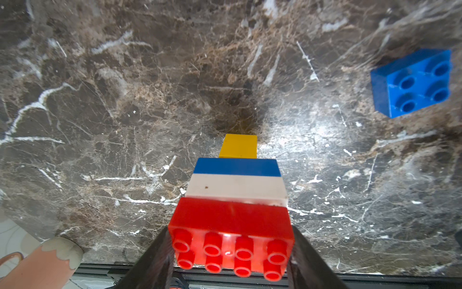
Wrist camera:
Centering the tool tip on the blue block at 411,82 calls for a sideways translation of twelve centimetres right.
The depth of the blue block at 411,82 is eleven centimetres.
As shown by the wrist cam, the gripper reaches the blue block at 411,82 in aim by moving up.
